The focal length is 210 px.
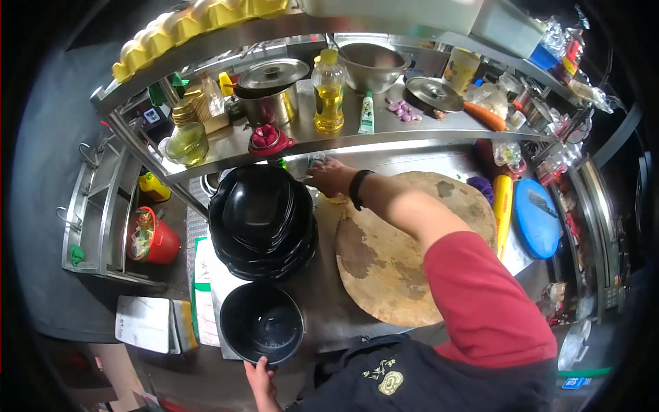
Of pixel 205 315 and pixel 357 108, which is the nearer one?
pixel 357 108

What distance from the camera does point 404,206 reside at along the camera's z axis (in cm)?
30.0

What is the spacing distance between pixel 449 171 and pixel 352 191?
62.2 centimetres

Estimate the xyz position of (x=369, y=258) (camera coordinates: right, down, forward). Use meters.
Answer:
(0.086, 0.122, 0.484)

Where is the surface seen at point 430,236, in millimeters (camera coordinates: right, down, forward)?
(129, 39, 256)

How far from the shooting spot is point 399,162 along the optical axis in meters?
0.818

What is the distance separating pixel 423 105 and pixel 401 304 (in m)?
0.531

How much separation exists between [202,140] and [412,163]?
0.751 m

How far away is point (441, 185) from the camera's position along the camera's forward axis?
1.891ft

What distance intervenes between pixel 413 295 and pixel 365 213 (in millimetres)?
238

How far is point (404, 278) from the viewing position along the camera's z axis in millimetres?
464

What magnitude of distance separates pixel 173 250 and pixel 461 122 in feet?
6.364

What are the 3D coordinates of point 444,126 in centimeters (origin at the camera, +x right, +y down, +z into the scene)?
(32.1, -23.4, 51.8)

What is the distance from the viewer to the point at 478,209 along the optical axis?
1.790ft

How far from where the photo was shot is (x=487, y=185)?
0.726m

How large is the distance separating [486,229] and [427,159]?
0.433m

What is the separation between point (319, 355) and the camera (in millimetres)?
526

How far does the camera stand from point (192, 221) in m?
1.558

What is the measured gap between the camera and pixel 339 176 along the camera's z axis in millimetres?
458
